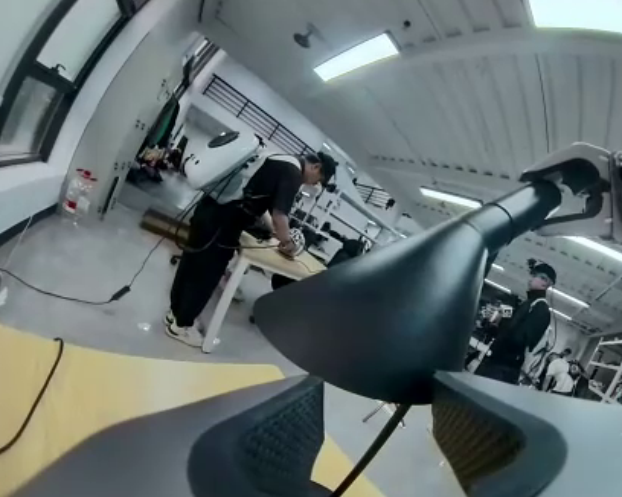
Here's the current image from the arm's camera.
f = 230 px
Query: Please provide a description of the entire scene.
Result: The photo shows a bright indoor workspace with a pale floor, a white ceiling and several people, one of whom is dressed in dark clothing and leaning over a table. In the foreground, two dark gripper fingers are near a large black, cone-shaped object with a cylindrical section extending from its narrow end. Part of a light wooden surface is visible at the lower left.
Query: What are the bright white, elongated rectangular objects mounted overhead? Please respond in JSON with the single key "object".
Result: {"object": "ceiling lights"}
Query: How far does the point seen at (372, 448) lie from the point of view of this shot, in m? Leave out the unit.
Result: 0.20
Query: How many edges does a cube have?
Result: A cube has twelve edges.
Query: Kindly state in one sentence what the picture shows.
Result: The picture shows a black, cone-shaped object close to a gripper's fingers, with people working in a bright indoor workspace behind it.
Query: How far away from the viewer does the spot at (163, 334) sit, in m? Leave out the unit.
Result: 1.42
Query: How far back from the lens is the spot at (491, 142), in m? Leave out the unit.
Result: 1.92
